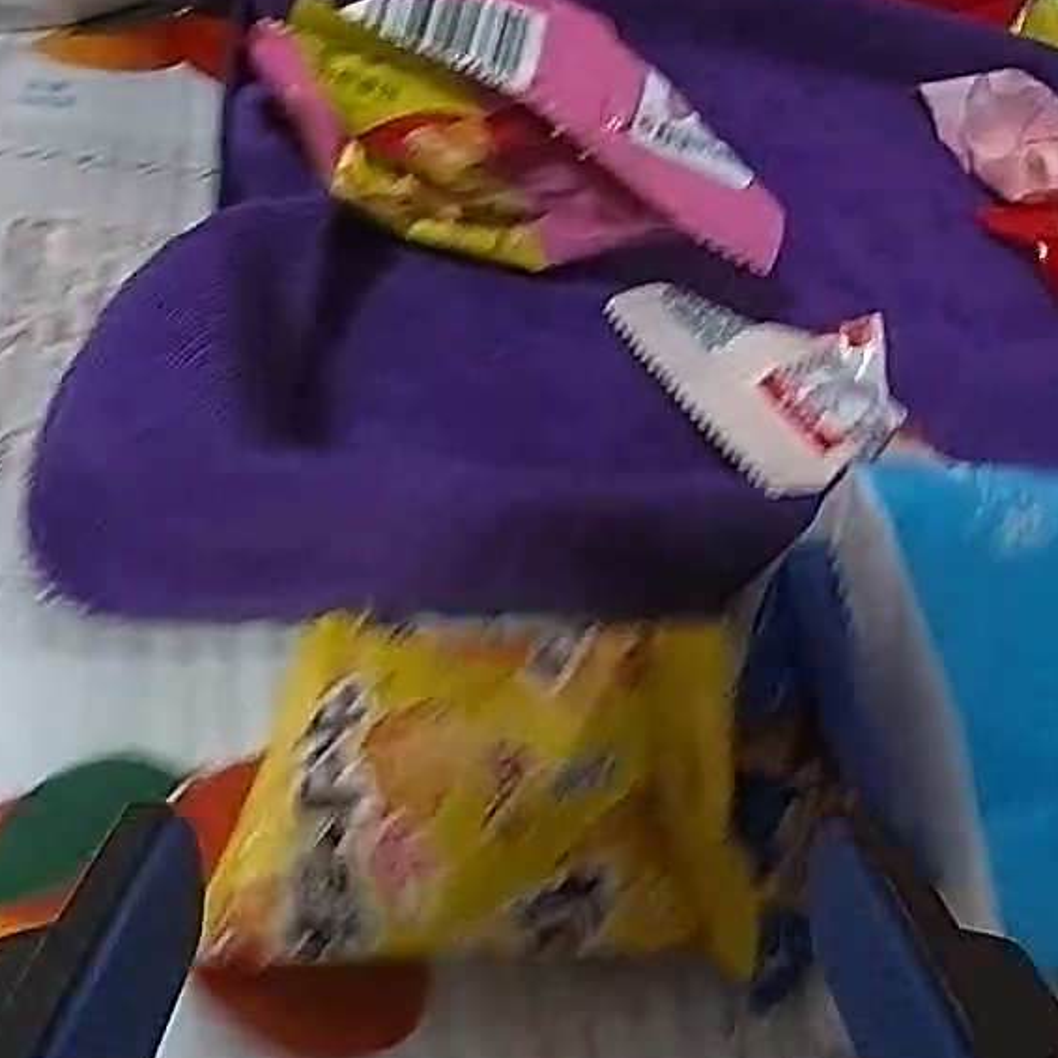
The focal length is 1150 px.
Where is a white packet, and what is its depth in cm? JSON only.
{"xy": [771, 384], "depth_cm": 21.6}
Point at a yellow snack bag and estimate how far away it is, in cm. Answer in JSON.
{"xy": [490, 814], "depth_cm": 14.2}
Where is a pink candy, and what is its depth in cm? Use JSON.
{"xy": [1023, 131], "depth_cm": 32.3}
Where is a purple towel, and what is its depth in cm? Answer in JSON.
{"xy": [528, 356], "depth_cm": 24.7}
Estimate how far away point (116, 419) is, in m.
0.180
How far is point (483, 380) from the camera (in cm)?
24.0
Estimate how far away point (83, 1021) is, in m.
0.080
